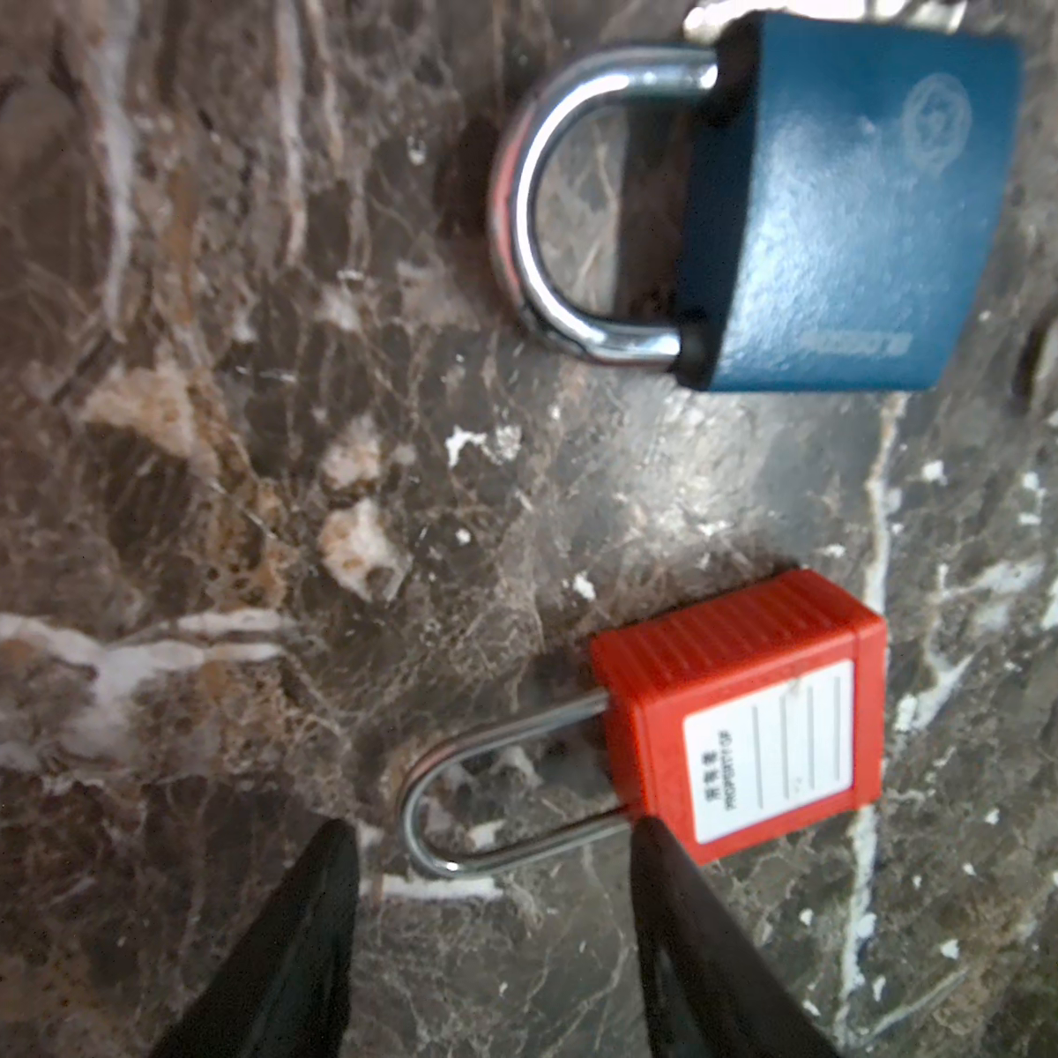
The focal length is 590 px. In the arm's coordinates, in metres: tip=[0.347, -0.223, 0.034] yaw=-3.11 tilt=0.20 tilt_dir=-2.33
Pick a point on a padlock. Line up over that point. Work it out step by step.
Padlock: pixel (739, 699)
Spot straight below the gripper: (469, 763)
Gap right in the picture ≈ 0.043 m
Gap up in the picture ≈ 0.020 m
Picture right, in the arm's axes = (cos(yaw), sin(yaw)) = (cos(-3.11), sin(-3.11)) = (-1.000, -0.032)
Picture up, in the arm's axes = (-sin(yaw), cos(yaw)) = (0.032, -1.000)
Move = gap right · picture right + gap up · picture up = 0.043 · (-1.000, -0.032) + 0.020 · (0.032, -1.000) = (-0.042, -0.021) m
Goal = tip + move = (0.347, -0.223) + (-0.042, -0.021) = (0.305, -0.244) m
Distance to move = √((-0.042)² + (-0.021)²) = 0.047 m
Lined up before moving (within 0.02 m)? 0.047 ≥ 0.02, so no
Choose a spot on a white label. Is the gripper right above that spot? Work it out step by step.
White label: pixel (768, 747)
Spot straight below the gripper: (469, 763)
Gap right in the picture ≈ 0.050 m
Gap up in the picture ≈ 0.010 m
Picture right, in the arm's axes = (cos(yaw), sin(yaw)) = (cos(-3.11), sin(-3.11)) = (-1.000, -0.032)
Picture up, in the arm's axes = (-sin(yaw), cos(yaw)) = (0.032, -1.000)
Move = gap right · picture right + gap up · picture up = 0.050 · (-1.000, -0.032) + 0.010 · (0.032, -1.000) = (-0.050, -0.012) m
Goal = tip + move = (0.347, -0.223) + (-0.050, -0.012) = (0.297, -0.235) m
Distance to move = √((-0.050)² + (-0.012)²) = 0.051 m
Lined up (within 0.02 m)? 0.051 ≥ 0.02, so no
